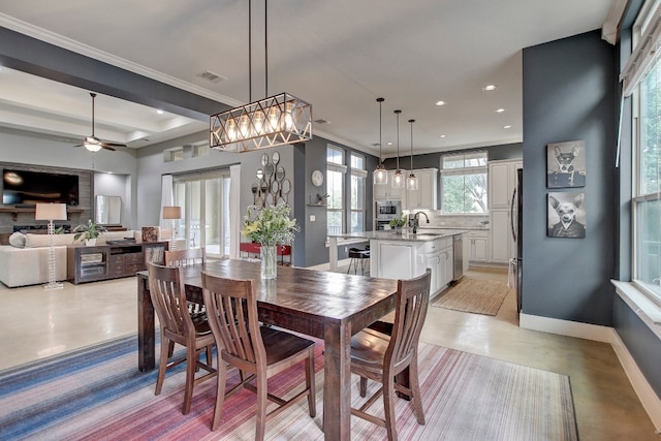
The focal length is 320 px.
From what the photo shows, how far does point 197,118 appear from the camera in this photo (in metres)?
4.73

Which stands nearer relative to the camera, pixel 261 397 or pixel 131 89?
pixel 261 397

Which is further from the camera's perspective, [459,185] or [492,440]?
[459,185]

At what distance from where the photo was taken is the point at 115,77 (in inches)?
141

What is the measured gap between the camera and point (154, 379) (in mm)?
2336

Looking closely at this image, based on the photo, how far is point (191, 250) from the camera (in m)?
2.93

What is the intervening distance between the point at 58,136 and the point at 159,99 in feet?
19.7

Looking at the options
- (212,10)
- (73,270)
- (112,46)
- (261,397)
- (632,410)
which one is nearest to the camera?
(261,397)

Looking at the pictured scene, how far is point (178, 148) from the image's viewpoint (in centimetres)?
855

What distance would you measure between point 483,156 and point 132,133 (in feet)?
29.1

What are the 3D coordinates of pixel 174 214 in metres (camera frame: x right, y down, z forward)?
(-3.36, -0.13, 6.91)

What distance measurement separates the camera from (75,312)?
12.7ft

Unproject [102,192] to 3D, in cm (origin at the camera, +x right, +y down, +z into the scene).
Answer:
(-654, -80, 924)

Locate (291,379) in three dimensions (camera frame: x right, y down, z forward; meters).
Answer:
(-0.28, 1.15, 2.33)

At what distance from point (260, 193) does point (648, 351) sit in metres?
5.99

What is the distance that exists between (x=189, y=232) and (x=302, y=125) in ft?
15.8

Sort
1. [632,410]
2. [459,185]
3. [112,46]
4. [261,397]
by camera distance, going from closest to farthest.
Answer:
[261,397] < [632,410] < [112,46] < [459,185]

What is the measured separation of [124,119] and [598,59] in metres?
8.29

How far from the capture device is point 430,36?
314 centimetres

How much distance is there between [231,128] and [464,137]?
232 inches

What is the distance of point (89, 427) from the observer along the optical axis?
5.96ft

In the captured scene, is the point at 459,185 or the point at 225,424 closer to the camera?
the point at 225,424

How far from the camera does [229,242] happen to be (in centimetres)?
749
